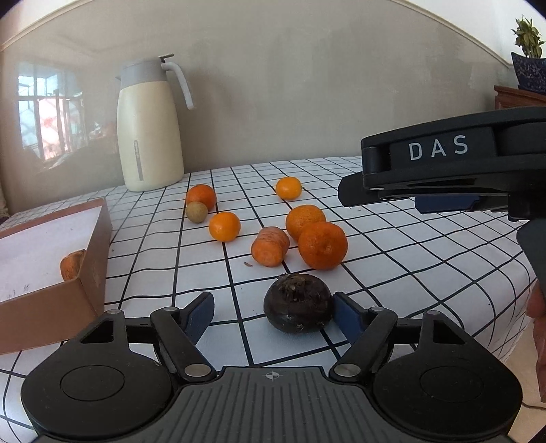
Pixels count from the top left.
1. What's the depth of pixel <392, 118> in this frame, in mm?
651 mm
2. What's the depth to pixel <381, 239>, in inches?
9.7 in
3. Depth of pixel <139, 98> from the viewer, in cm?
37.7 cm
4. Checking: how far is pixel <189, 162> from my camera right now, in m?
0.578 m
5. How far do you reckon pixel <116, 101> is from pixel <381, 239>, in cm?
62.6 cm
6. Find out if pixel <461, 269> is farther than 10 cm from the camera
Yes
